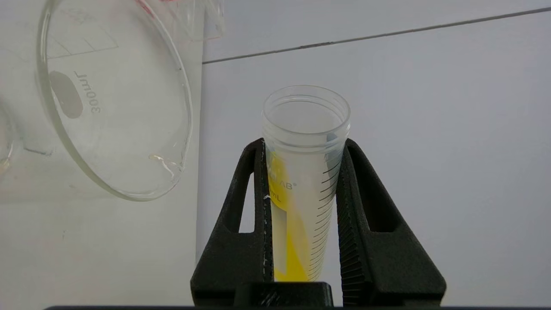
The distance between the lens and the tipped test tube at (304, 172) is 11 cm.
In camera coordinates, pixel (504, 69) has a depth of 36 cm.
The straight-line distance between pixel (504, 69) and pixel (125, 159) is 45 cm.
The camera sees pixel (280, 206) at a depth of 12 cm.
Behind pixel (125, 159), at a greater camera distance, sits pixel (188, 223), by 10 cm.
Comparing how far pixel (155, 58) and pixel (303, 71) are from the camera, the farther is pixel (303, 71).
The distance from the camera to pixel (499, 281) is 30 cm.
